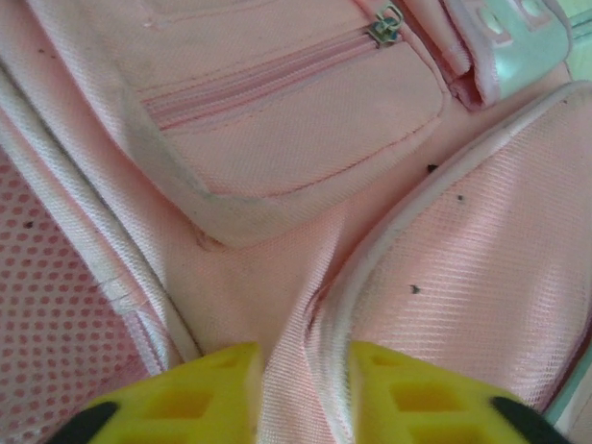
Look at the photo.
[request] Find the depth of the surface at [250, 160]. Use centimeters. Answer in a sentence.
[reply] The surface at [250, 160] lies at roughly 9.6 cm from the camera.
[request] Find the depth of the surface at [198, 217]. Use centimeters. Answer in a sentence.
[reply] The surface at [198, 217] lies at roughly 8.8 cm from the camera.
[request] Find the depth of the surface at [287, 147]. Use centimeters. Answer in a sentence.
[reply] The surface at [287, 147] lies at roughly 10.2 cm from the camera.
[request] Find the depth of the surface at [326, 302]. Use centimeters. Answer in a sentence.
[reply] The surface at [326, 302] lies at roughly 10.3 cm from the camera.
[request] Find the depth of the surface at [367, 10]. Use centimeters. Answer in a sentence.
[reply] The surface at [367, 10] lies at roughly 13.5 cm from the camera.
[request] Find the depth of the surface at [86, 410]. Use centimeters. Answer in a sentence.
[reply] The surface at [86, 410] lies at roughly 6.2 cm from the camera.
